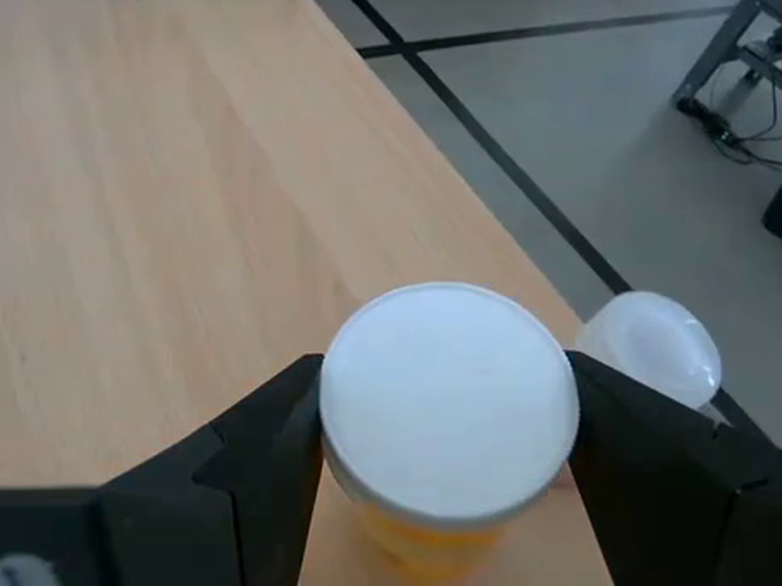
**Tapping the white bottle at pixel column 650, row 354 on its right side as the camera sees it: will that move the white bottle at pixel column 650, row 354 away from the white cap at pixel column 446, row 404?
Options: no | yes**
no

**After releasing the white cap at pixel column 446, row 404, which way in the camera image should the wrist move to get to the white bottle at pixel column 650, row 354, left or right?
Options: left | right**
right

